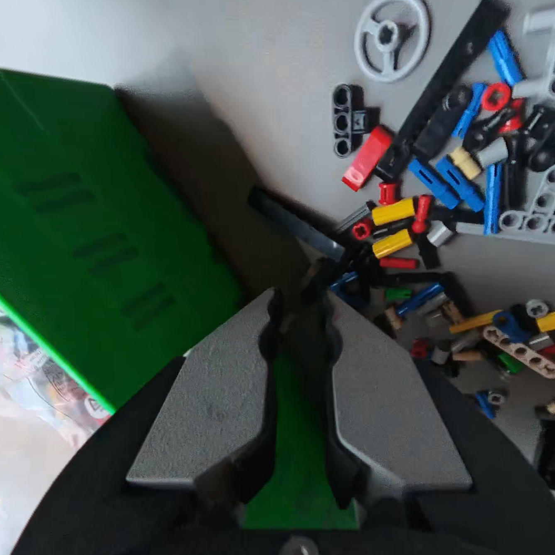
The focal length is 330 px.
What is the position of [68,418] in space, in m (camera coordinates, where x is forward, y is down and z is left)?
(0.174, 0.075, 0.107)

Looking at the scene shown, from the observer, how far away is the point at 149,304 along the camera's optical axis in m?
0.13

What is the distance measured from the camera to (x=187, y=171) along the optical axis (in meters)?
0.18

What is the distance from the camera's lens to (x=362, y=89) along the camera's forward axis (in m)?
0.13

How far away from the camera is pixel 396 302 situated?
0.519 feet

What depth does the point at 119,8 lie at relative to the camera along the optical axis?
157 mm

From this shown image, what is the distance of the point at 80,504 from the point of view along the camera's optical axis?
5.8 centimetres

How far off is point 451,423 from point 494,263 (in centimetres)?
9.2

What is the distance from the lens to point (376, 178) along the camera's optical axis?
14.1 centimetres

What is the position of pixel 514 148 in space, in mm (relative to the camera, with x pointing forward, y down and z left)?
(114, -42, -80)

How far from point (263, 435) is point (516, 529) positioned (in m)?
0.05

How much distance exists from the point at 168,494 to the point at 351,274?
12.1 cm

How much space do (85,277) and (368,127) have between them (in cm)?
11.1

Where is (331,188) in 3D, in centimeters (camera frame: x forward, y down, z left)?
(15.0, -3.7, -2.5)

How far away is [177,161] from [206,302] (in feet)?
0.23

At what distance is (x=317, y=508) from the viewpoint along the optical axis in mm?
152

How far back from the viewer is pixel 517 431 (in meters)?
0.16
